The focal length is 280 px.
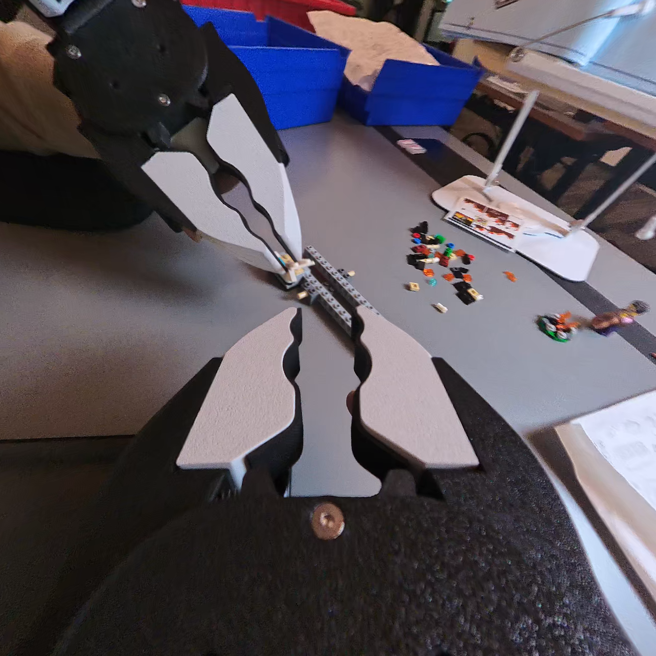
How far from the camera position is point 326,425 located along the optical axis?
0.602 feet

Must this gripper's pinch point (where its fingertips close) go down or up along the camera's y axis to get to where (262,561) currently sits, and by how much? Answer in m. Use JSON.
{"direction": "down", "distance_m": 0.046}

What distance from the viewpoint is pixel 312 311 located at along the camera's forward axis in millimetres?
241

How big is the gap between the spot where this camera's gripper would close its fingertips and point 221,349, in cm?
10.1

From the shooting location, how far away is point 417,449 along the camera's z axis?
2.58 inches

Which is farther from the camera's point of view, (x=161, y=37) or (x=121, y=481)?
(x=161, y=37)

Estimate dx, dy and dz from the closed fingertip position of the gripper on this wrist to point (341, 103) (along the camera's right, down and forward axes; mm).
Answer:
(29, -463, 432)

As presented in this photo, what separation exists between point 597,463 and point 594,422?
4.4 centimetres

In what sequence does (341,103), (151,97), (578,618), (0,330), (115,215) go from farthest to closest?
(341,103), (115,215), (0,330), (151,97), (578,618)

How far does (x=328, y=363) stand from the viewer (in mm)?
213

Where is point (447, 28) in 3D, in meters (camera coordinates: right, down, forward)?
(0.145, -0.362, 0.333)

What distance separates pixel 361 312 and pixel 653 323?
1.359ft

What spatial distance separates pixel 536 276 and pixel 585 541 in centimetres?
27.2

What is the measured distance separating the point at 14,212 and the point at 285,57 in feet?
1.223

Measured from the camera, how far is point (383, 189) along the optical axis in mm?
401

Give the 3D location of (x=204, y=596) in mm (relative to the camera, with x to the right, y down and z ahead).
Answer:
(-18, 40, 41)

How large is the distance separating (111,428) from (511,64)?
492 mm

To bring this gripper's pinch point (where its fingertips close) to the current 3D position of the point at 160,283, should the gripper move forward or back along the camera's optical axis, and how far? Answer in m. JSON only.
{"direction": "forward", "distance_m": 0.085}

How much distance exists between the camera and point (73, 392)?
168 millimetres

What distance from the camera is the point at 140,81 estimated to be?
13.9 centimetres

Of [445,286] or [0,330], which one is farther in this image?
[445,286]

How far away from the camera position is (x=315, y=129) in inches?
19.33

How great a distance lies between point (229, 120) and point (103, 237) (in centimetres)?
18.0

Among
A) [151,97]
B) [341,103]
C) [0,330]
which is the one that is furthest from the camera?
[341,103]

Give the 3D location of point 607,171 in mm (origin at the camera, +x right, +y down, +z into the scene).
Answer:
(3237, -1809, 3185)

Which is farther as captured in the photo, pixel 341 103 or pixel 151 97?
pixel 341 103

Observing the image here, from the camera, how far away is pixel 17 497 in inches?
4.99
